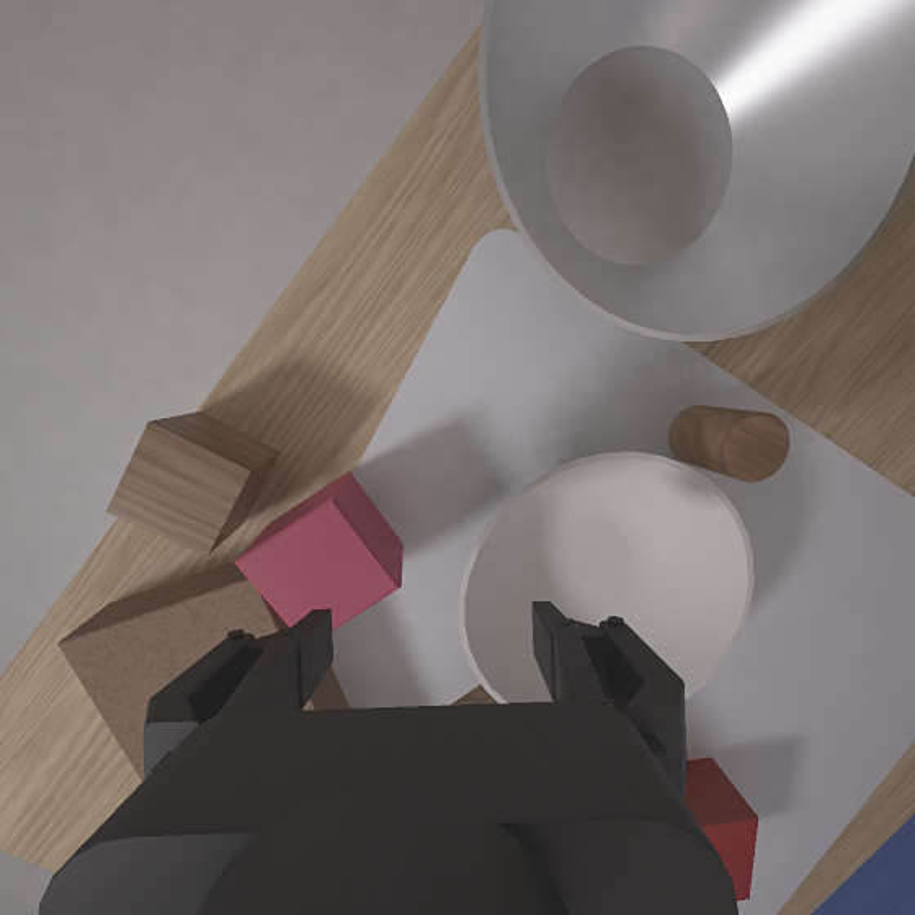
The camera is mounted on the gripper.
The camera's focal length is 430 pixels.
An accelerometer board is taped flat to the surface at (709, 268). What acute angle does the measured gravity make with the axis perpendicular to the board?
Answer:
About 52 degrees
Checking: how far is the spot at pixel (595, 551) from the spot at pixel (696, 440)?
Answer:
About 0.080 m
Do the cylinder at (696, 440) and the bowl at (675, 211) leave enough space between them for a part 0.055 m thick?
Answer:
No
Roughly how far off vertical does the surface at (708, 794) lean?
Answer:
About 0 degrees
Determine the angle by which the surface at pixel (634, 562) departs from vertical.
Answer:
About 86 degrees
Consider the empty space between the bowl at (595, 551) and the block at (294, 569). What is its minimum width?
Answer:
About 0.027 m
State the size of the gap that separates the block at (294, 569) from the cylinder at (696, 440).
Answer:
About 0.157 m
